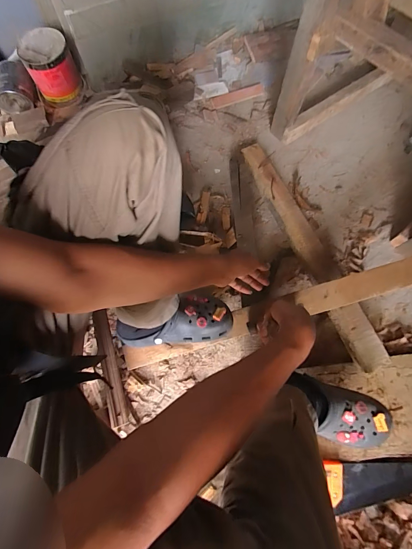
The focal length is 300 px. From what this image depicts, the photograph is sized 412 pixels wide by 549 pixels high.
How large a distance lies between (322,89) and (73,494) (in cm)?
124.6

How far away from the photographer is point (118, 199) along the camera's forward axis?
0.337 metres

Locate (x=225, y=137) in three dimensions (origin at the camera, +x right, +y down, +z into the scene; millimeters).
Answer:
(60, -460, 947)

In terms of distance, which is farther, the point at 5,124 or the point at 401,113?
the point at 401,113

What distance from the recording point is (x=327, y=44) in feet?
2.115

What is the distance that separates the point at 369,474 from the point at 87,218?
0.746 metres

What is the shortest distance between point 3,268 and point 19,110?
0.963 m

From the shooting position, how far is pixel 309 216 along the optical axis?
34.47 inches

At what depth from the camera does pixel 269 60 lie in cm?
99.4

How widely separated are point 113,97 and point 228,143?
0.719 metres

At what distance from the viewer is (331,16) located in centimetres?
59.6

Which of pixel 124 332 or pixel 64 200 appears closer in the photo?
pixel 64 200

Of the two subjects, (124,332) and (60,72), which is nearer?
(124,332)

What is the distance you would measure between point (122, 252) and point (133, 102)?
17.8 centimetres

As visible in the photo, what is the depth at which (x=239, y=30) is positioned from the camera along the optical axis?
40.65 inches

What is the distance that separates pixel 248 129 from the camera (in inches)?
37.61

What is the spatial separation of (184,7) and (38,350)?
1.173m

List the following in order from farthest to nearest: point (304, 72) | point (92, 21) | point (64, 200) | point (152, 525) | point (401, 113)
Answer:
point (401, 113) > point (92, 21) > point (304, 72) > point (64, 200) > point (152, 525)

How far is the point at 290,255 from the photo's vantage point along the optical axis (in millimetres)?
837

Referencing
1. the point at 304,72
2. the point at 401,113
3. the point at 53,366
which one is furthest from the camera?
the point at 401,113

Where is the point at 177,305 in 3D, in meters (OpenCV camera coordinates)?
(-0.061, 0.058, 0.624)

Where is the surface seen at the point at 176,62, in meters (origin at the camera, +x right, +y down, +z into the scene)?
(-0.106, -0.766, 0.987)

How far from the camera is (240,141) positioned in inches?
37.02
